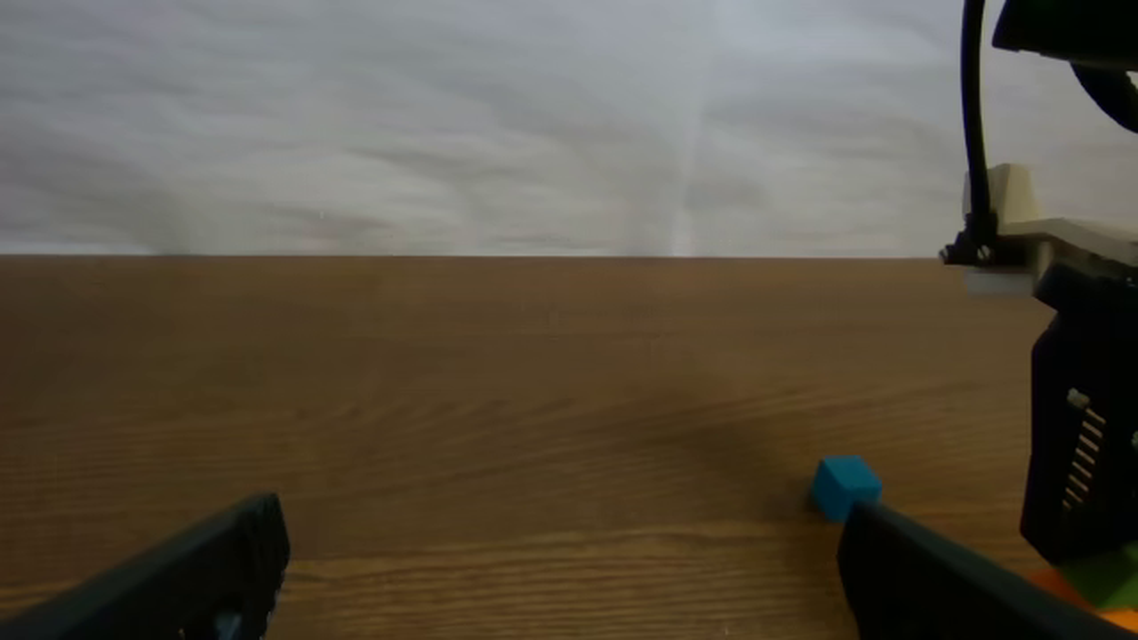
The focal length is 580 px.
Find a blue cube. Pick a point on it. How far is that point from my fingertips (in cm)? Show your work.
Where the fingertips would meet: at (557, 534), depth ≈ 9.6 cm
Blue cube: at (847, 482), depth ≈ 33.3 cm
Forward = object depth − fingertip depth = 33.3 − 9.6 = 23.7 cm
Right of the fingertips ≈ 16.9 cm
Down from the fingertips ≈ 5.8 cm
Straight-line distance = √(forward² + right² + down²) = √(23.7² + 16.9² + 5.8²) = 29.7 cm
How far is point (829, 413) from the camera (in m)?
0.43
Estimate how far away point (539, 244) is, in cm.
65.7
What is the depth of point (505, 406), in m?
0.41
